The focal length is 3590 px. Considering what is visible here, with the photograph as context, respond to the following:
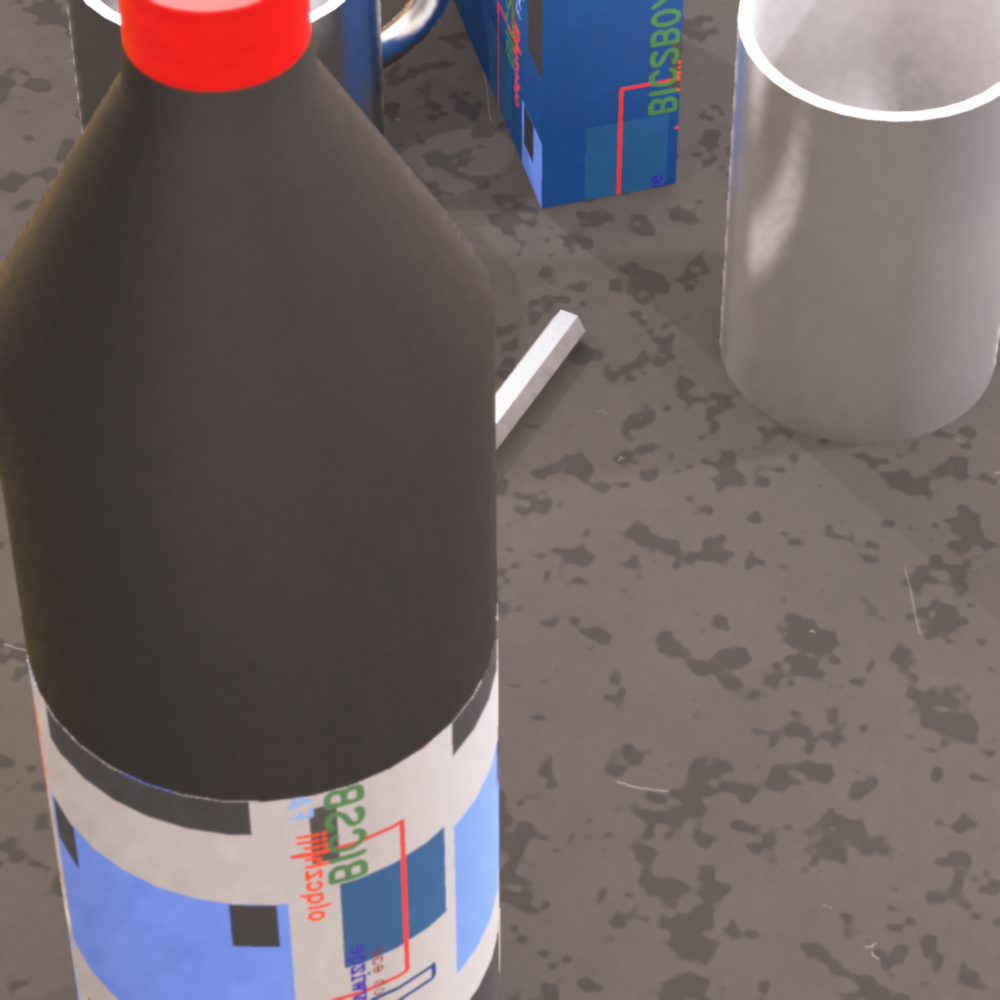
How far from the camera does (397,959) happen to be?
68.7cm

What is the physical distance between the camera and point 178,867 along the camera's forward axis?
0.658 meters

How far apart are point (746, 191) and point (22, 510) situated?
31.4cm

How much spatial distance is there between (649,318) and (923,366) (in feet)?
0.275

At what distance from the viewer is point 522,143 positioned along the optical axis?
0.986 m

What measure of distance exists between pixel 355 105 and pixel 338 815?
135 millimetres

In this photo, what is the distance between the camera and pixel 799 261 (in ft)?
2.888

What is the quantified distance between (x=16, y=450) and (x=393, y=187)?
78mm

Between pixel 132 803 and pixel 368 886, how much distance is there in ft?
0.158

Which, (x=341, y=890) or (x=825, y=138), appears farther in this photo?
(x=825, y=138)

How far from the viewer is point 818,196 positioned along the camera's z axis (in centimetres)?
86.2

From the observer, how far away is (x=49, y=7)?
1.040 meters

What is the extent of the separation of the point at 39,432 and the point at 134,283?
0.111 ft

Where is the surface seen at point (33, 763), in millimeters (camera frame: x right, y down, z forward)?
(-110, 62, 846)

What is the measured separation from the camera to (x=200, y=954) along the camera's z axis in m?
0.676

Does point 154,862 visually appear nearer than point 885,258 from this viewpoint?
Yes

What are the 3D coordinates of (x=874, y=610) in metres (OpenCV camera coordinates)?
(0.092, 0.027, 0.879)

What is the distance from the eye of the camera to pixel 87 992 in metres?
0.722

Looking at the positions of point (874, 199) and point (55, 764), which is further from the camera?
point (874, 199)

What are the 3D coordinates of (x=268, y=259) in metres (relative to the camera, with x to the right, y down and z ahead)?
(-0.037, -0.038, 0.572)

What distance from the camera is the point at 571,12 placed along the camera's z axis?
3.057 feet
